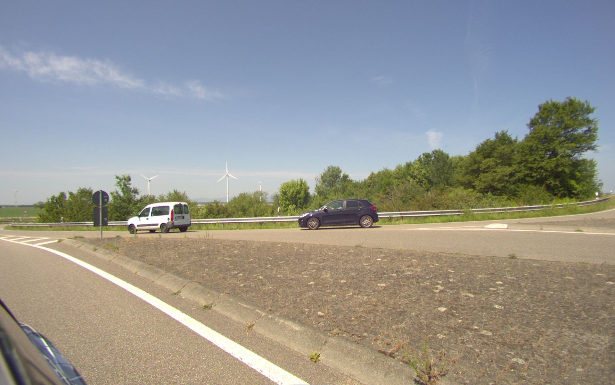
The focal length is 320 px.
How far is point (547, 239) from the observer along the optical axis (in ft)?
29.1

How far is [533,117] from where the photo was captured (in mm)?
30938

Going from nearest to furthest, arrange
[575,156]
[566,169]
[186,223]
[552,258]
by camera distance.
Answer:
[552,258] → [186,223] → [566,169] → [575,156]

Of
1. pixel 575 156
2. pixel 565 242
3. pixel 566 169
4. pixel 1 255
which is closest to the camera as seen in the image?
pixel 565 242

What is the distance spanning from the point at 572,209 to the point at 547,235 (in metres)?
14.9

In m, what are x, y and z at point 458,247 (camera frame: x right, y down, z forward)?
(3.86, 1.35, 7.94)

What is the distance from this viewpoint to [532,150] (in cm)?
2978

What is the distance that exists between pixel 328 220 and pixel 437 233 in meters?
5.52

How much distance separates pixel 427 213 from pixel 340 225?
653 centimetres

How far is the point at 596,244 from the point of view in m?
7.85

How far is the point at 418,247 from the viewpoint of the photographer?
8180mm

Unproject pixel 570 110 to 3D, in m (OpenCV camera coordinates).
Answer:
(23.95, -7.04, 28.60)

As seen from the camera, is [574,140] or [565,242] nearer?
[565,242]

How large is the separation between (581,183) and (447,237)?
28345 millimetres

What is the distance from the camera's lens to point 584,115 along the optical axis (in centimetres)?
2877

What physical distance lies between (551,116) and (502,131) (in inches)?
169

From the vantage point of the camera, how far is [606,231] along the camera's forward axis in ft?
33.3

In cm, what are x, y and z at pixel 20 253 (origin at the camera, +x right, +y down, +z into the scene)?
(-905, 192, 1023)

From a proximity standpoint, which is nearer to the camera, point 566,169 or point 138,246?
point 138,246

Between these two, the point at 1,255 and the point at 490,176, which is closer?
the point at 1,255

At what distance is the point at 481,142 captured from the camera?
115 feet

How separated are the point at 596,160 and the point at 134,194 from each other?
7186 centimetres

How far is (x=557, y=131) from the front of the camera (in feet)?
94.4
